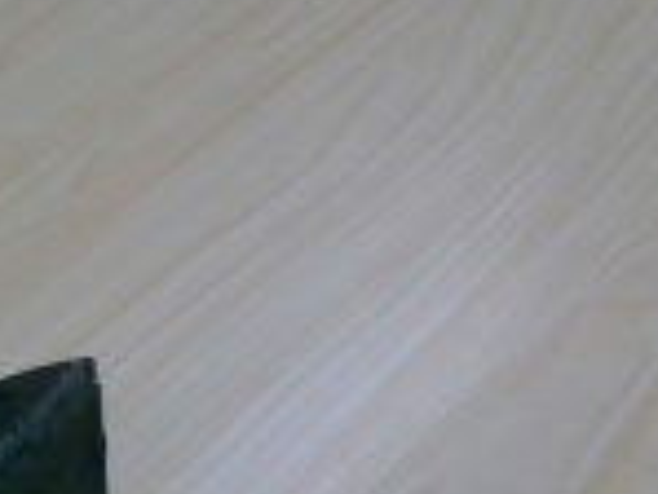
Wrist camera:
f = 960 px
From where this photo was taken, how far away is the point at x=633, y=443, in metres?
0.275 metres or so.
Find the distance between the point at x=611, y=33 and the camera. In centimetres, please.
It's 40.0 centimetres away.
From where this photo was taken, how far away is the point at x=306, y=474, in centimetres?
I'd estimate 26.7 centimetres.
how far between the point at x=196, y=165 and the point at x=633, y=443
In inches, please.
Roughly 6.9 inches.
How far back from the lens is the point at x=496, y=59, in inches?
It's about 15.2 inches away.
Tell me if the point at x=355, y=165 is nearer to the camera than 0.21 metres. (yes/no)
no
